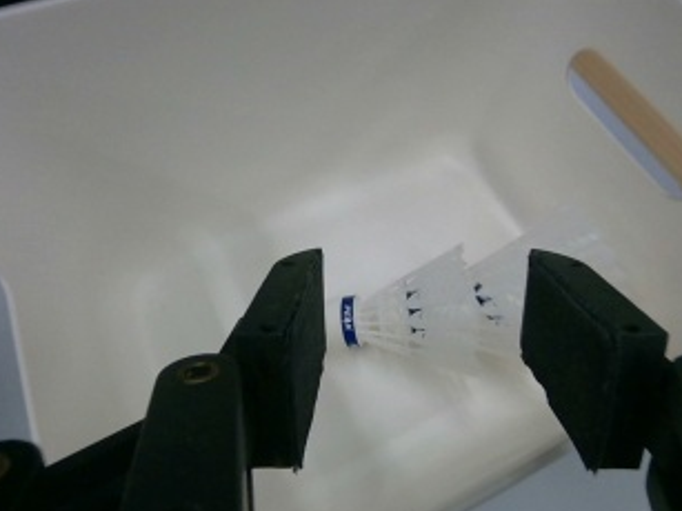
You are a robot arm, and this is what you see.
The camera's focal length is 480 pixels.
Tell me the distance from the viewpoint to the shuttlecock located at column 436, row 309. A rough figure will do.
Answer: about 23 centimeters
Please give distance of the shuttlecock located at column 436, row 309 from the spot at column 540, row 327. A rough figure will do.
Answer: about 14 centimeters
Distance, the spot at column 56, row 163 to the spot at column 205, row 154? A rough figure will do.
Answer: about 6 centimeters
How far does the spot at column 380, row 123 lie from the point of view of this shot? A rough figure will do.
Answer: about 27 centimeters
